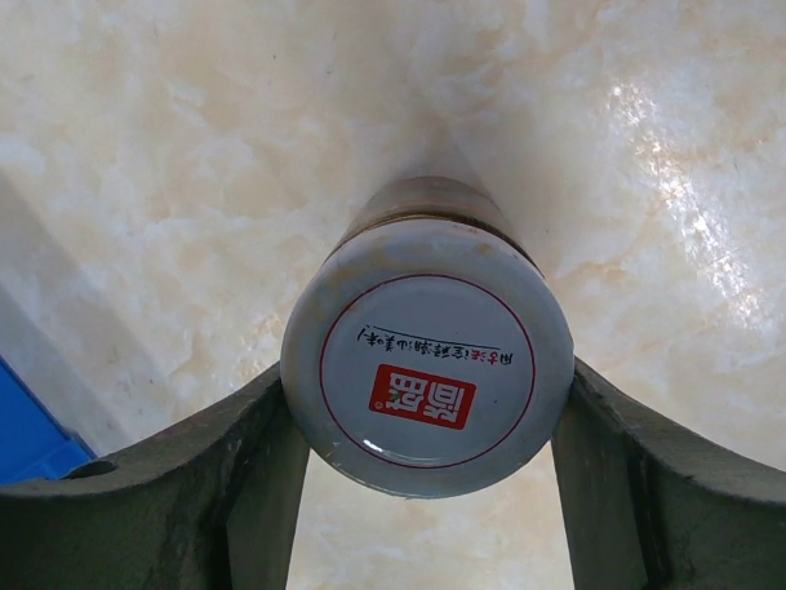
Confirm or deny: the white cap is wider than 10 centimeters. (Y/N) N
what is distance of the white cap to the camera 11.4 centimeters
